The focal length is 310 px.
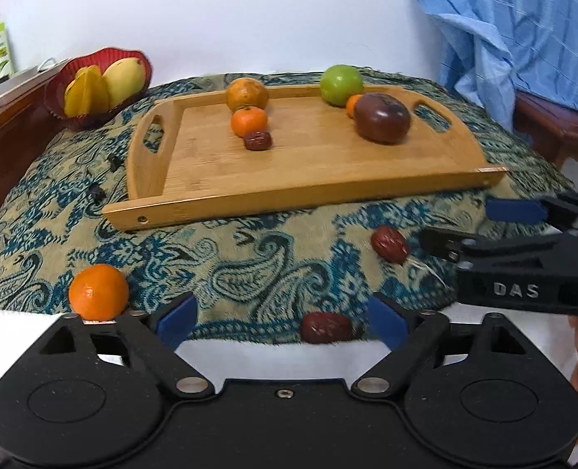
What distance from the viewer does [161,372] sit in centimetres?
6.4

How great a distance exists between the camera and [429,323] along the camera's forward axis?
0.089 meters

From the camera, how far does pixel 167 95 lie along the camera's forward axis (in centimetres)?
46.5

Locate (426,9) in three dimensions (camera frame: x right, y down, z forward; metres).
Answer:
(0.335, -0.537, 0.542)

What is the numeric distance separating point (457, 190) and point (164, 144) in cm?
30.6

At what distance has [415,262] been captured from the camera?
0.218 m

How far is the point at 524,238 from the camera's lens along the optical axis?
122mm

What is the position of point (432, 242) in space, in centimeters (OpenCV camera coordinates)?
(9.2, 0.6, 18.4)

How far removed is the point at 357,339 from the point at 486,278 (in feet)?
0.285

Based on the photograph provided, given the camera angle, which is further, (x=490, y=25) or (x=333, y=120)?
(x=490, y=25)

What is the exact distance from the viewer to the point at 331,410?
0.055 metres

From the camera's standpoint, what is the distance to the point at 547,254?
0.101 meters

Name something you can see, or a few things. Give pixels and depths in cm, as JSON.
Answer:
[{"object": "wooden tray", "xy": [306, 167], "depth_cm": 28.0}, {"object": "red date", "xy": [258, 140], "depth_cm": 29.2}, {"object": "dark purple tomato", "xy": [381, 117], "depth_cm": 29.2}, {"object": "green fruit", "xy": [340, 84], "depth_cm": 36.3}, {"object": "large orange fruit", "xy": [246, 93], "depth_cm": 33.1}, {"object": "red bowl", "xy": [79, 123], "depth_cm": 40.5}]

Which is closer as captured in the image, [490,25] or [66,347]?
[66,347]

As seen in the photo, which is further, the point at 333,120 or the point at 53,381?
the point at 333,120

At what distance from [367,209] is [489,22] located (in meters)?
0.650

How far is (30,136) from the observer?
39.4cm

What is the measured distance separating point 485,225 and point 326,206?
0.496 ft
